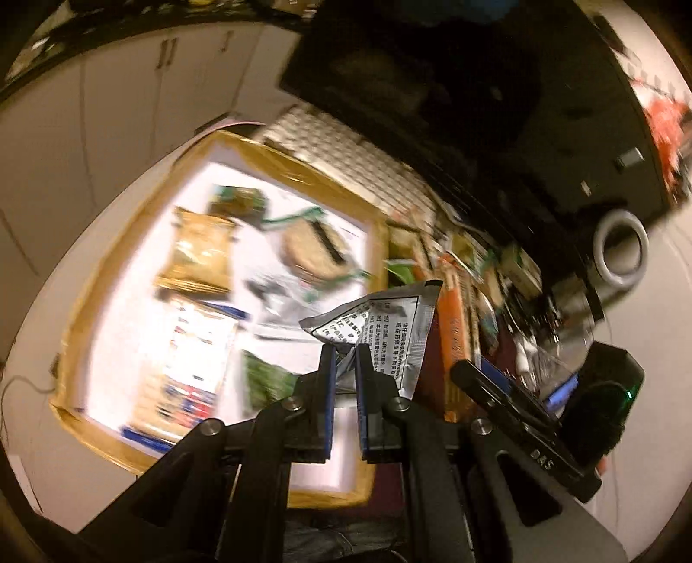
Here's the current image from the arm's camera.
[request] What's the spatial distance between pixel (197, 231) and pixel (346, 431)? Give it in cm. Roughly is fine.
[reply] Estimated: 20 cm.
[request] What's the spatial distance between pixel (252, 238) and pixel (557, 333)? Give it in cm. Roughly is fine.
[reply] Estimated: 57 cm.
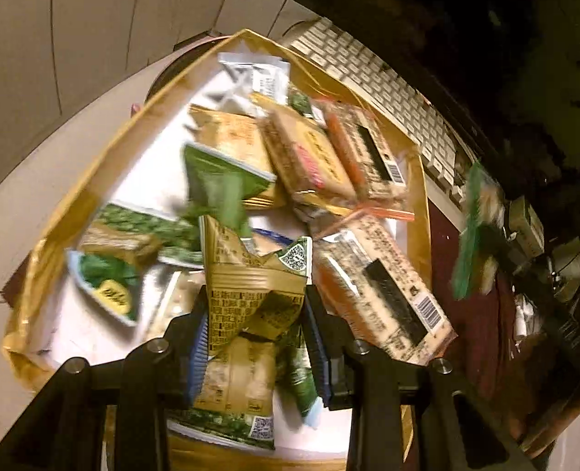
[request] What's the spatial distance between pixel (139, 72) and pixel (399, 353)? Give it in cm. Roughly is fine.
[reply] Estimated: 142 cm.
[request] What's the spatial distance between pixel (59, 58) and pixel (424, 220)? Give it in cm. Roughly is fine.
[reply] Estimated: 101 cm.
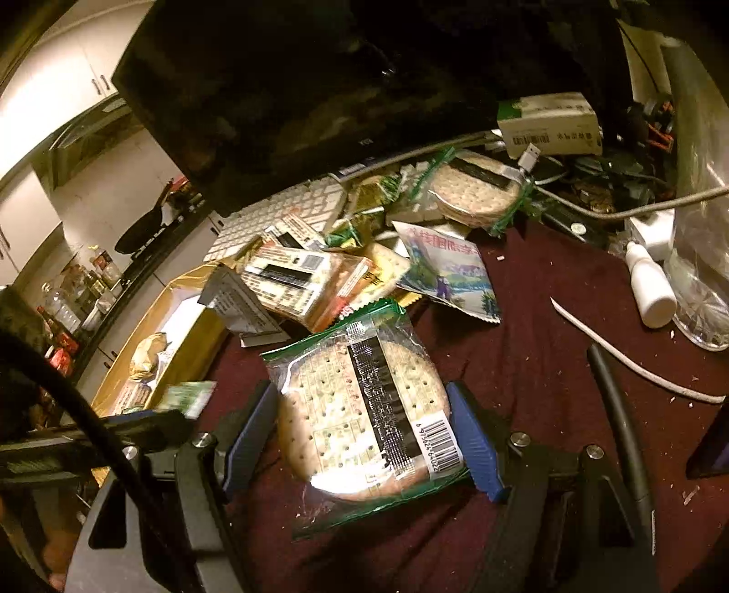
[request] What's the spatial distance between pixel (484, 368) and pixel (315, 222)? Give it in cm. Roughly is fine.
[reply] Estimated: 24 cm.
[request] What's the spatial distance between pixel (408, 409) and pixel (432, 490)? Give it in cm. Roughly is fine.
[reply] Estimated: 4 cm.
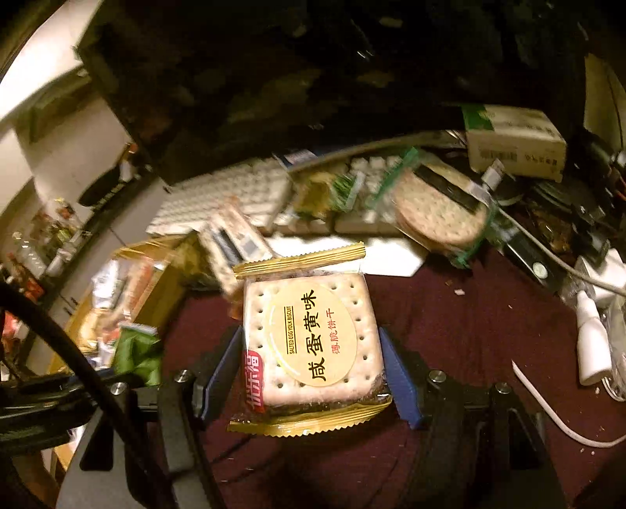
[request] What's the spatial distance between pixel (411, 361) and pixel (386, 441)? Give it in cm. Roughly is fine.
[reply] Estimated: 6 cm.
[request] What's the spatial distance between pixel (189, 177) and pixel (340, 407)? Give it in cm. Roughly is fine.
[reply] Estimated: 44 cm.
